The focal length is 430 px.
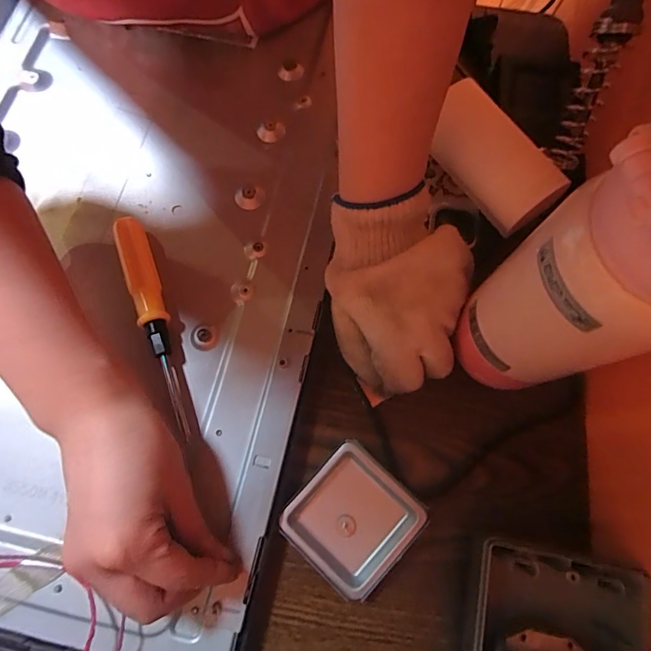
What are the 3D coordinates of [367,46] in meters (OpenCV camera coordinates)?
(0.019, -0.126, 0.194)

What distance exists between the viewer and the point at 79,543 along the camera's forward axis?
0.630 feet

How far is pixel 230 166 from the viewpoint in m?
0.332

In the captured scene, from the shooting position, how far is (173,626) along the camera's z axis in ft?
0.787

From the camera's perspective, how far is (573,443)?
288 mm

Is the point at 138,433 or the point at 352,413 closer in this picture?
the point at 138,433

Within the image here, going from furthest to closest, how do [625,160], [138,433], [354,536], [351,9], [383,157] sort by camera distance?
1. [354,536]
2. [383,157]
3. [138,433]
4. [351,9]
5. [625,160]

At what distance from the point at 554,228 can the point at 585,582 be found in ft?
0.609

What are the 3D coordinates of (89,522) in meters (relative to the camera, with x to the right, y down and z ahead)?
(-0.107, 0.089, 0.194)

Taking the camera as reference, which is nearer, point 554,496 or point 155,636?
point 155,636

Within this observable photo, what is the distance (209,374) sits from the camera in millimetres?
285

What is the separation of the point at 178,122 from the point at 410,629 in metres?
0.391

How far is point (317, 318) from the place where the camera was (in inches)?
11.59

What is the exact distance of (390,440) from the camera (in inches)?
11.39

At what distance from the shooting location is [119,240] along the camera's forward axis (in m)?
0.294

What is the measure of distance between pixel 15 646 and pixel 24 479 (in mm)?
87

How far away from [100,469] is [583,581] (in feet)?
0.834

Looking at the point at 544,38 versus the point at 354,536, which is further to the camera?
the point at 544,38

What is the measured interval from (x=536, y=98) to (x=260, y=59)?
23.6cm

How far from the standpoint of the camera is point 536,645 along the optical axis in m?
0.226

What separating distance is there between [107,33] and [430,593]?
1.681 feet

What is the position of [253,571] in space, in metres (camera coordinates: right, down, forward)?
(-0.042, 0.143, 0.249)

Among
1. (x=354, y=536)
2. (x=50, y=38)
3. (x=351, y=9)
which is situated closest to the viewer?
(x=351, y=9)
